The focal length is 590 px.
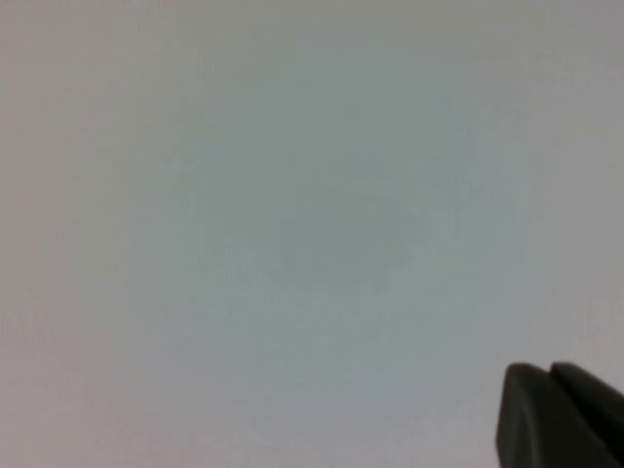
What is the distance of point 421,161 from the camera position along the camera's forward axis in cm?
43.5

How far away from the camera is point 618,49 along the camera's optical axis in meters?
0.417

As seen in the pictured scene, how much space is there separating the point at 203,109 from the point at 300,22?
0.307 ft

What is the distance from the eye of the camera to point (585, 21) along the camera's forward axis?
16.32 inches

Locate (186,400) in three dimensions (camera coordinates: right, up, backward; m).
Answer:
(-0.100, -0.124, -0.481)

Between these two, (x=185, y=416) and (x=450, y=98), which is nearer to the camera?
(x=450, y=98)

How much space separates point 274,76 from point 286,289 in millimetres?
160

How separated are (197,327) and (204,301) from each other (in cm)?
2.2

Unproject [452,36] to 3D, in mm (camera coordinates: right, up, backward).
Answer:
(100, 148, -418)

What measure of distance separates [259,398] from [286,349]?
0.047 m

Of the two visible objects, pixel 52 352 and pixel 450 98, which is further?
pixel 52 352

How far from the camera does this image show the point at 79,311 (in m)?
0.471

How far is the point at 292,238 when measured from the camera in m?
0.452

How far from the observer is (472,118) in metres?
0.428

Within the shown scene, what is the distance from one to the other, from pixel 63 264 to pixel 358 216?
23.2 centimetres

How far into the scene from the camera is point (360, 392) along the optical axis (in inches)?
18.61

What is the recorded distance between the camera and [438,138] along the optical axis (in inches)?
16.98

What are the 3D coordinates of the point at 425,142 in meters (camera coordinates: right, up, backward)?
(0.084, 0.076, -0.432)

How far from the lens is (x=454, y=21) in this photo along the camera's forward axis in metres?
0.416

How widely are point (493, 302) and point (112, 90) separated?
1.070 ft
